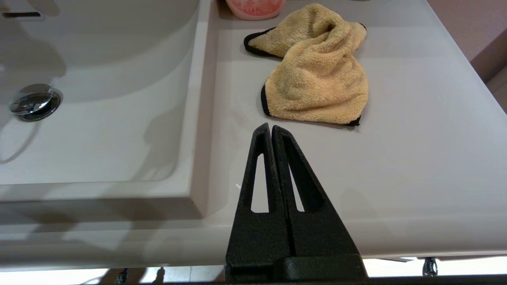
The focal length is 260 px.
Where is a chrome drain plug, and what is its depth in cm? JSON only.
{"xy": [31, 99], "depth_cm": 41.2}
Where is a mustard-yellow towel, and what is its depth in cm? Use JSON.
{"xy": [317, 75], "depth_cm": 30.6}
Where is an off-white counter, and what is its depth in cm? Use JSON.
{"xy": [395, 166], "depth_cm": 28.1}
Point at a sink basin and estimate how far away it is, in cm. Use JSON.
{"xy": [99, 135], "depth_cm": 35.9}
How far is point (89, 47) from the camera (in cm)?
42.3
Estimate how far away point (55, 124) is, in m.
0.39
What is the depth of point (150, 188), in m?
0.21
